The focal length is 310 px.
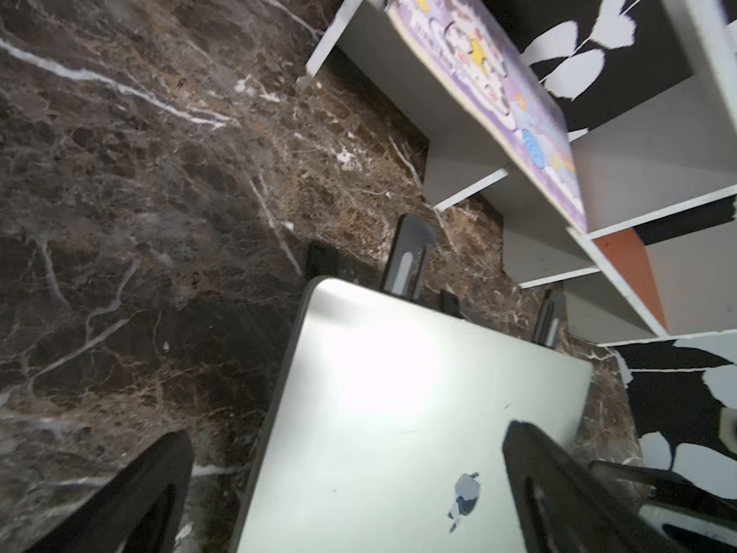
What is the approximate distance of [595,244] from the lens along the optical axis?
0.37 m

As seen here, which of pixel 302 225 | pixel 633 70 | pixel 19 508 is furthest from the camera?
pixel 633 70

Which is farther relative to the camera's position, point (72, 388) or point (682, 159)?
point (682, 159)

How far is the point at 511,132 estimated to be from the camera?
0.902 feet

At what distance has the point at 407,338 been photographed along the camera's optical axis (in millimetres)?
170

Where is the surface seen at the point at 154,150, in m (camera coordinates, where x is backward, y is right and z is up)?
(-0.202, -0.150, 0.083)

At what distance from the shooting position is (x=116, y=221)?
0.18 meters

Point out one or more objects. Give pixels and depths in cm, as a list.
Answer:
- laptop lid [384,406]: 16.5 cm

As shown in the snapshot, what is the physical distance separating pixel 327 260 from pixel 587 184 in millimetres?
318

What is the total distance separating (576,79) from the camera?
21.59 inches

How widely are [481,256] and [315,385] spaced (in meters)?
0.37

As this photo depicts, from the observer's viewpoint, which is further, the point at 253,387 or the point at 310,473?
the point at 253,387

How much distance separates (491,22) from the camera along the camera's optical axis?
34.2 cm

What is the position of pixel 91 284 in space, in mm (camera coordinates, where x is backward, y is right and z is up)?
(-161, -157, -4)

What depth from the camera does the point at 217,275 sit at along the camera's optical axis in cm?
20.8

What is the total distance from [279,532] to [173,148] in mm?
231

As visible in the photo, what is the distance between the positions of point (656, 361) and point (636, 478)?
597mm

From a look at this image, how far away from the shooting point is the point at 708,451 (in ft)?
2.05
